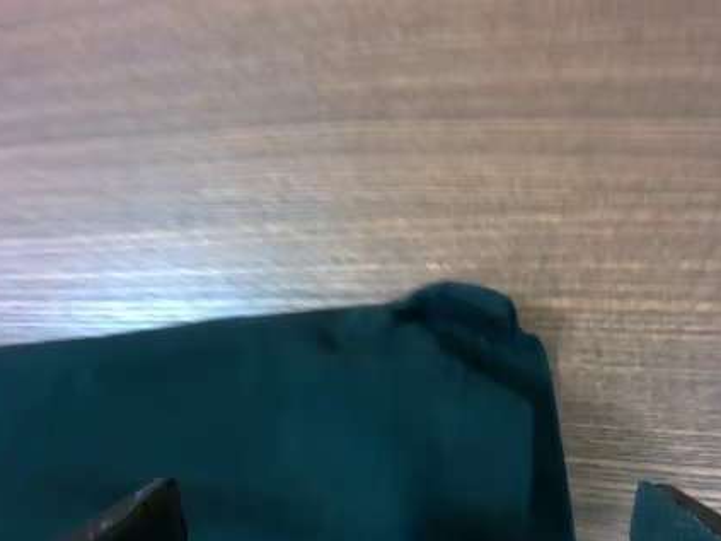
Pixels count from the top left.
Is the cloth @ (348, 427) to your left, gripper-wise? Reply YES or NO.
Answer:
YES
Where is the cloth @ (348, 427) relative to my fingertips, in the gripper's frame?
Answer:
left 0.9 inches, down 1.2 inches and forward 2.5 inches
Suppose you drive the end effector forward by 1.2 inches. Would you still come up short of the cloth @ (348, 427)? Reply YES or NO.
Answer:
YES
